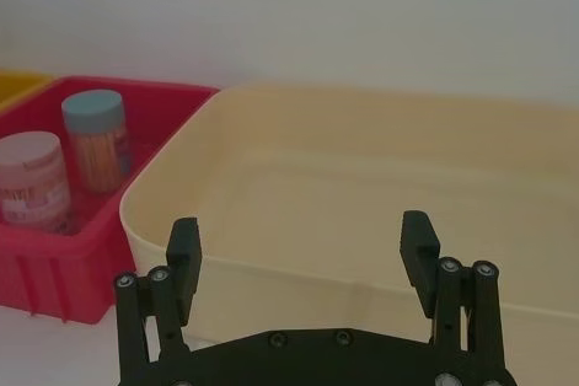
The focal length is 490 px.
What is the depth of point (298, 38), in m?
0.426
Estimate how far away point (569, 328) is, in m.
0.196
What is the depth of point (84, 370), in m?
0.262
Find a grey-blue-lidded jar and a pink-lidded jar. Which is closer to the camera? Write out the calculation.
Grey-blue-lidded jar: pixel (94, 113), depth ≈ 37.4 cm
Pink-lidded jar: pixel (25, 162), depth ≈ 30.5 cm
Compare the depths: 30.5 < 37.4
Answer: pink-lidded jar
